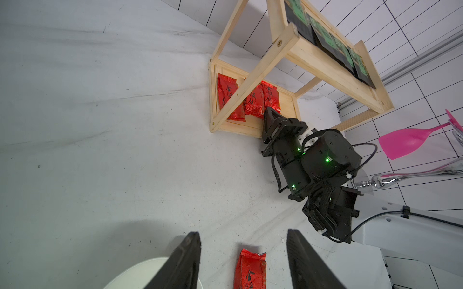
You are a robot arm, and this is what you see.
Query: left or right of the gripper, the red tea bag seen at (270, 92)?
Result: Right.
Query: Is the gripper going to be short of the red tea bag seen at (270, 92) even after moving 30 centimetres in the direction it points?
Result: Yes.
Query: Relative to the gripper, how far over to the left or right is the red pouch seen at (251, 265)?
Result: Right 2.1 centimetres.
Query: With 6.8 centimetres more along my pointing direction, would I still be short of the red pouch seen at (251, 265)?
Result: Yes.
